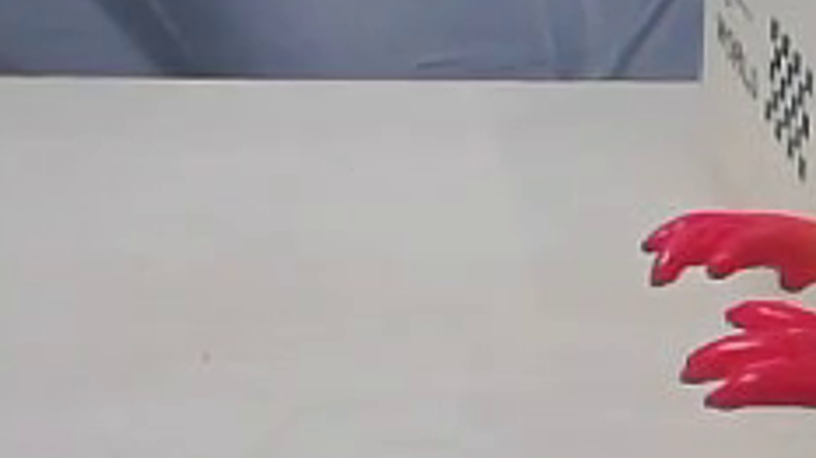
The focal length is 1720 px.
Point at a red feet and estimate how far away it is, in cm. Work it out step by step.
Location: (789, 358)
Edge pixels: (802, 407), (806, 313)
Size in pixels = sqrt((806 - 802)^2 + (407 - 313)^2) = 94 px
True size ≈ 2.0 cm
Distance = focal length * true size / size in pixels = 1720 * 2.0 / 94 = 36.6 cm
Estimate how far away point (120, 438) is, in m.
0.480
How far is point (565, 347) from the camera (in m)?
0.516
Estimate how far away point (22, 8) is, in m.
0.955
